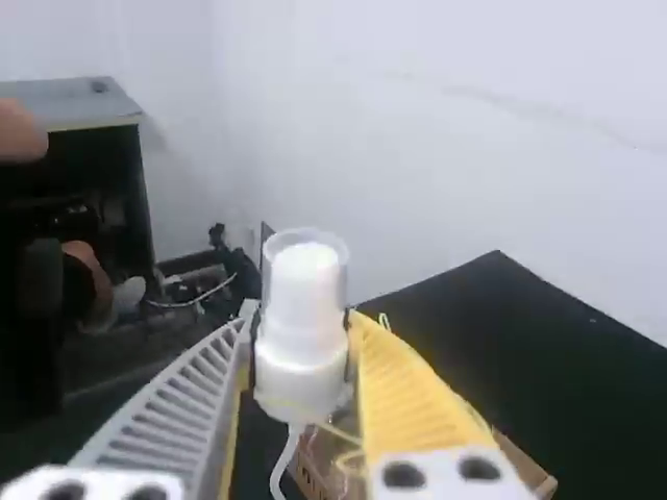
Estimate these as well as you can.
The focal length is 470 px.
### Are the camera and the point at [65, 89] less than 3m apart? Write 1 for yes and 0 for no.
1

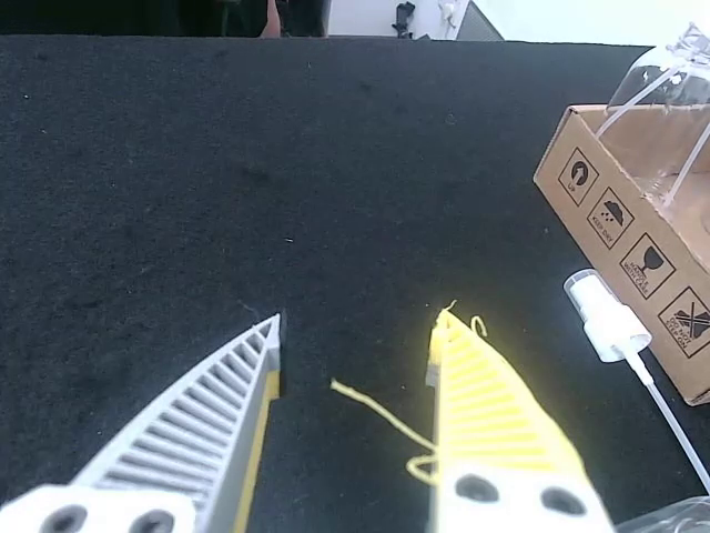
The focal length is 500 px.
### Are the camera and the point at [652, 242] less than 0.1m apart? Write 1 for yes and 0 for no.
0

